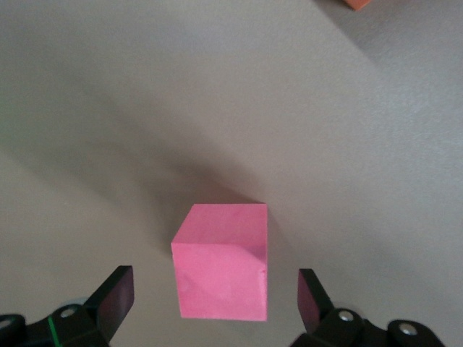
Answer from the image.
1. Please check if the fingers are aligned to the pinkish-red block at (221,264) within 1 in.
Yes
